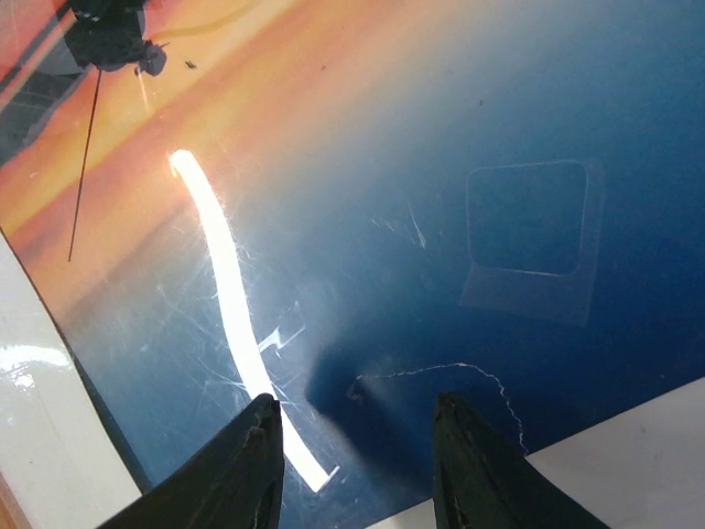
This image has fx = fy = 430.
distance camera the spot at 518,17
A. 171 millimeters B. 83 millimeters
B
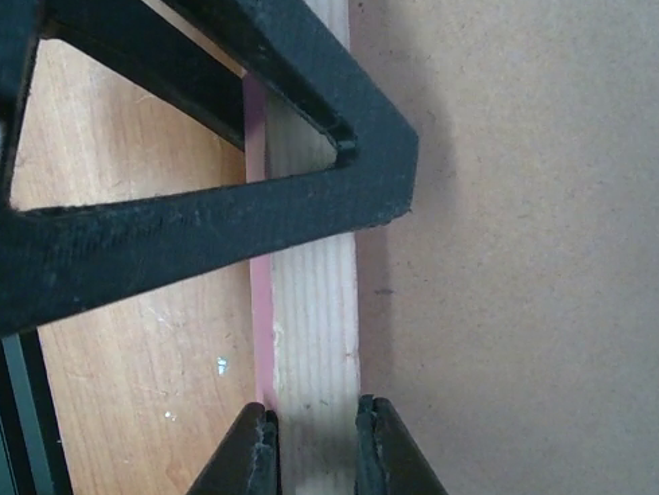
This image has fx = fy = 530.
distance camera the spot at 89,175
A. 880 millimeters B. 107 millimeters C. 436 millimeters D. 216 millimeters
D
